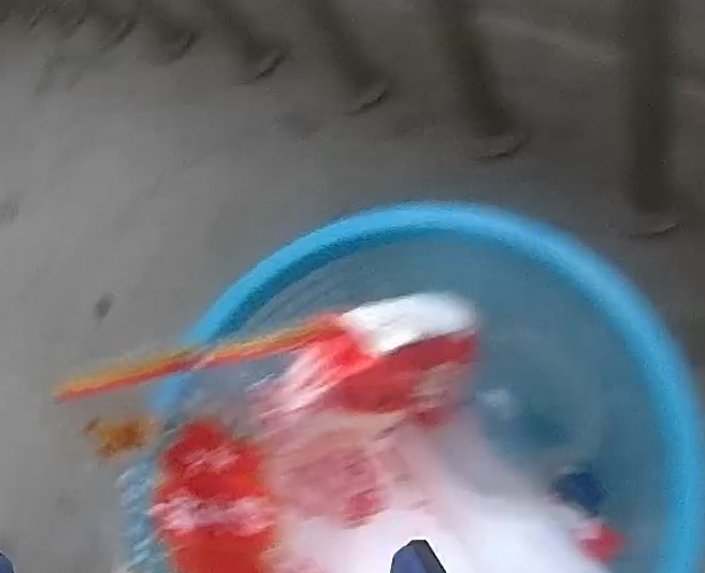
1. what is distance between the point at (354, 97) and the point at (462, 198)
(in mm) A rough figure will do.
159 mm
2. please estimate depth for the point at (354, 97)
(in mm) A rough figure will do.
618 mm
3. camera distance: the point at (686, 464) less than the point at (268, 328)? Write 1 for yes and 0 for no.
1
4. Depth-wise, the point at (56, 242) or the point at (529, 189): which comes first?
The point at (529, 189)
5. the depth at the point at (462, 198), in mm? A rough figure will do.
536 mm
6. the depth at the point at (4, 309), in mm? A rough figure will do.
688 mm
